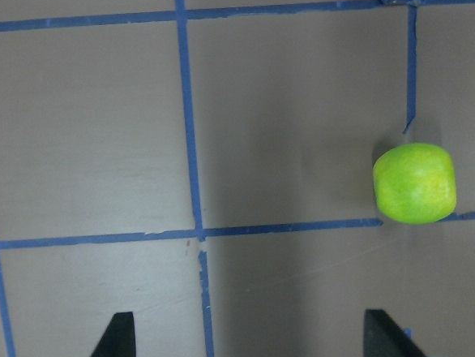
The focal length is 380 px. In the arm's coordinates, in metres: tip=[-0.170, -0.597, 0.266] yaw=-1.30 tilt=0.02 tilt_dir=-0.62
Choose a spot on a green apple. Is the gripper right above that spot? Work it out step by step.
Green apple: at (414, 174)
Spot straight below the gripper: (226, 210)
Gap right in the picture ≈ 0.178 m
Gap up in the picture ≈ 0.042 m
Picture right, in the arm's axes = (cos(yaw), sin(yaw)) = (cos(-1.30), sin(-1.30)) = (0.267, -0.964)
Picture up, in the arm's axes = (-sin(yaw), cos(yaw)) = (0.964, 0.267)
Move = gap right × picture right + gap up × picture up = 0.178 × (0.267, -0.964) + 0.042 × (0.964, 0.267) = (0.088, -0.160) m
Target = tip + move = (-0.170, -0.597) + (0.088, -0.160) = (-0.082, -0.757) m
Distance to move = √(0.088² + (-0.160)²) = 0.183 m
Lined up (within 0.02 m)? 0.183 ≥ 0.02, so no
